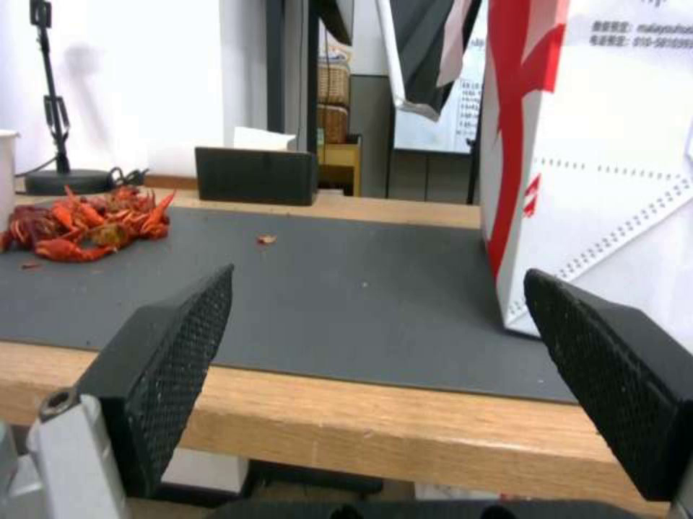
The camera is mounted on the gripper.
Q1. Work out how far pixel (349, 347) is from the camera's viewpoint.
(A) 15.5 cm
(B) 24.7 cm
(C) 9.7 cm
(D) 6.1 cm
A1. (B)

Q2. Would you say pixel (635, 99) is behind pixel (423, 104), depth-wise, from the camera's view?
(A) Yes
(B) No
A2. (B)

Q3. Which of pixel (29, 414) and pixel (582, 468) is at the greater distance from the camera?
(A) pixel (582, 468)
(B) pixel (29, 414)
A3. (B)

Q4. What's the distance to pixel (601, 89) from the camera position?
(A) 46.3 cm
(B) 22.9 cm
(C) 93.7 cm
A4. (B)

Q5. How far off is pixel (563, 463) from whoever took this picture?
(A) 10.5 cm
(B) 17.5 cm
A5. (B)

